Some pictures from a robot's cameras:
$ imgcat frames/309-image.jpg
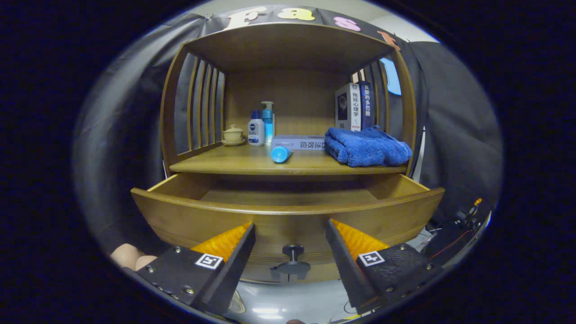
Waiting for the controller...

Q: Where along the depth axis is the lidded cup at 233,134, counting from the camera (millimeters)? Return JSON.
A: {"answer_mm": 463}
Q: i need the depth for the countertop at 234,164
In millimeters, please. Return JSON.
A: {"answer_mm": 270}
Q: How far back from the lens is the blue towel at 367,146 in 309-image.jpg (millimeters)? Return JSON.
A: {"answer_mm": 243}
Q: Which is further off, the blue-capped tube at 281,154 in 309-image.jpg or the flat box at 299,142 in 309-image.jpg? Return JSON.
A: {"answer": "flat box"}
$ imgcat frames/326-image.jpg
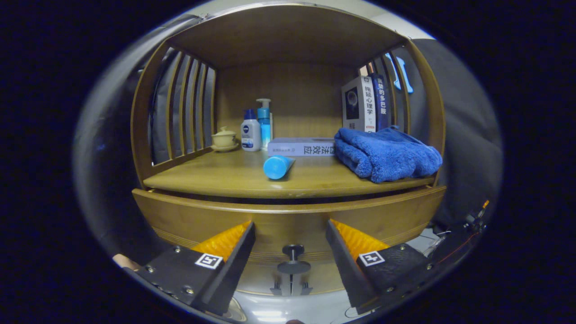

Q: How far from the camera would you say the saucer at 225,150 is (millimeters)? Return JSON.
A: {"answer_mm": 397}
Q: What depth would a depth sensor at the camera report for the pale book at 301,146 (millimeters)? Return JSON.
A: {"answer_mm": 334}
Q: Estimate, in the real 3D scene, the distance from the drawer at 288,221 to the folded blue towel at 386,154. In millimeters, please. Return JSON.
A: {"answer_mm": 152}
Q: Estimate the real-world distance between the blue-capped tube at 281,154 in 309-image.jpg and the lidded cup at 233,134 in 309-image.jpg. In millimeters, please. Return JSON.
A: {"answer_mm": 284}
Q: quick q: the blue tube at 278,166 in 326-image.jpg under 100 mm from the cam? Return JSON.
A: {"answer": false}
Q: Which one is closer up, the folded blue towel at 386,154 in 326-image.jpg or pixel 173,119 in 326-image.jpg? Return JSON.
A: {"answer": "folded blue towel at 386,154 in 326-image.jpg"}
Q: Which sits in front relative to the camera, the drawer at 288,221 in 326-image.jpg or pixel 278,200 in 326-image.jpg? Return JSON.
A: {"answer": "drawer at 288,221 in 326-image.jpg"}
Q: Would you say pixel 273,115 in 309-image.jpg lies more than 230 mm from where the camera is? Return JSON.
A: {"answer": true}
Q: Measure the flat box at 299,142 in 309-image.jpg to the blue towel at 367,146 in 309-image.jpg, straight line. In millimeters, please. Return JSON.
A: {"answer_mm": 214}
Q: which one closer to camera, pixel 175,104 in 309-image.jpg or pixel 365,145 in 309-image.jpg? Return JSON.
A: {"answer": "pixel 365,145 in 309-image.jpg"}
